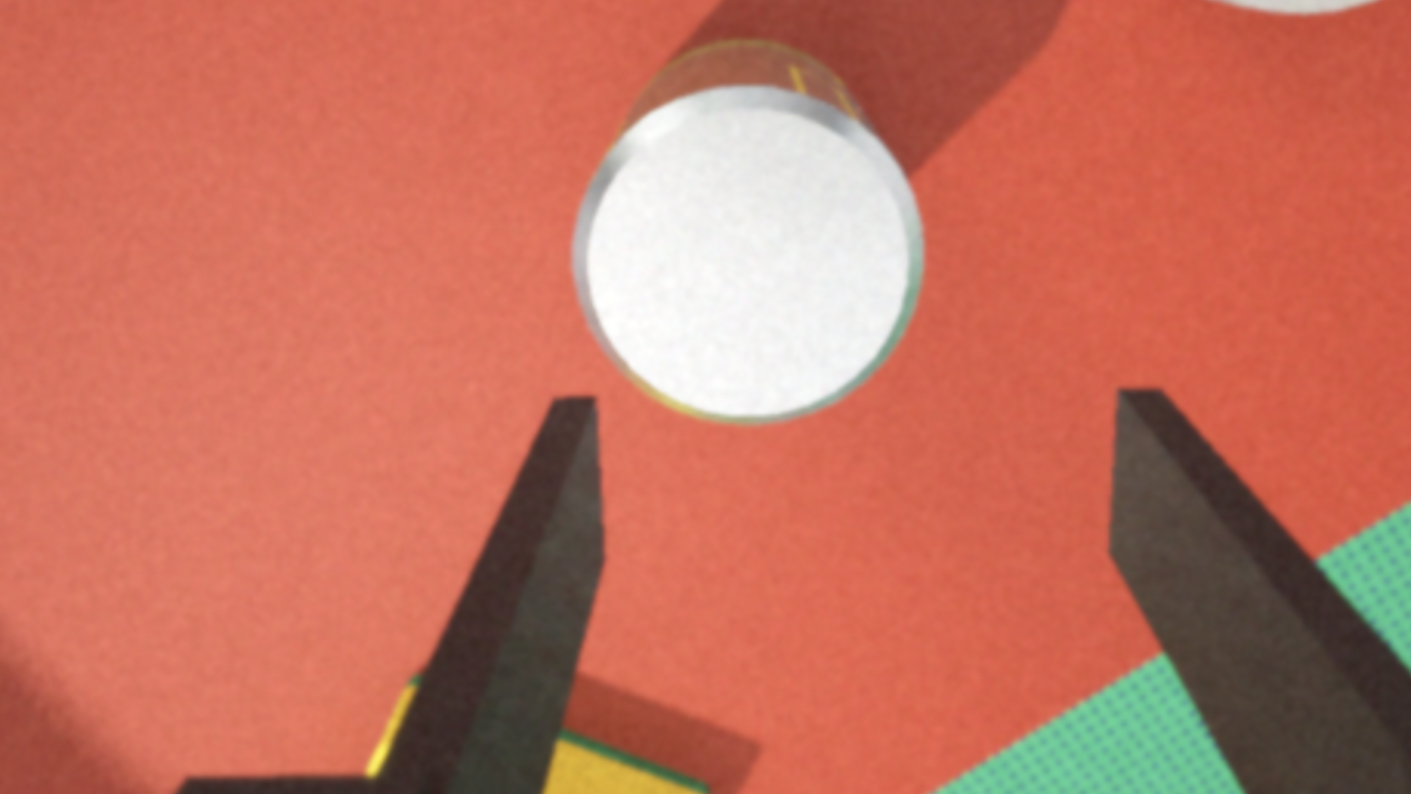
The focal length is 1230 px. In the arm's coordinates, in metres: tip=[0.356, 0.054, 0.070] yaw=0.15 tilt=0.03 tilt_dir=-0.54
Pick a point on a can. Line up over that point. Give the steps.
Can: pixel (748, 239)
Where the gripper would land: (807, 248)
Offset right in the image: about -0.013 m
Offset up in the image: about 0.002 m
Image right, in the arm's axes = (cos(yaw), sin(yaw)) = (cos(0.15), sin(0.15)) = (0.989, 0.149)
Image up, in the arm's axes = (-sin(yaw), cos(yaw)) = (-0.149, 0.989)
Move = offset right * image right + offset up * image up = -0.013 * (0.989, 0.149) + 0.002 * (-0.149, 0.989) = (-0.013, 0.000) m
Goal = tip + move = (0.356, 0.054) + (-0.013, 0.000) = (0.343, 0.054) m
Distance to move = sqrt((-0.013)^2 + 0.000^2) = 0.013 m
Lined up to begin with (within 0.02 m)? 0.013 < 0.02, so yes
